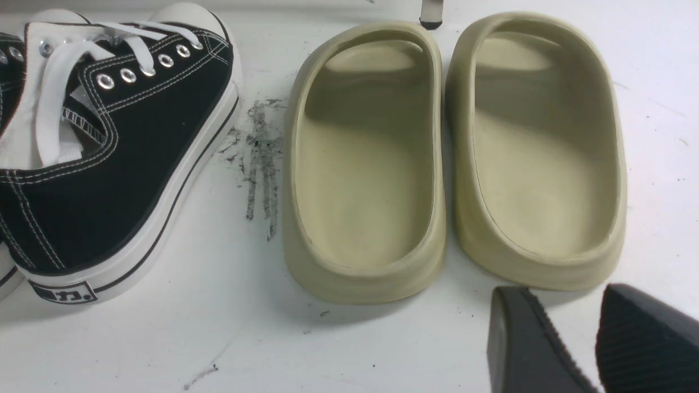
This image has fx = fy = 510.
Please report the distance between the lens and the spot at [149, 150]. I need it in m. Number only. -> 0.294
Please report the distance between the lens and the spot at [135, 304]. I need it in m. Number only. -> 0.267
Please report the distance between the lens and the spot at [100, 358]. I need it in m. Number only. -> 0.246
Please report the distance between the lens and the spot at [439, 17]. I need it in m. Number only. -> 0.491
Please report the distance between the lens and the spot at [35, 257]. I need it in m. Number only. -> 0.238
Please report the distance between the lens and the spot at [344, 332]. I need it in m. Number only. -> 0.250
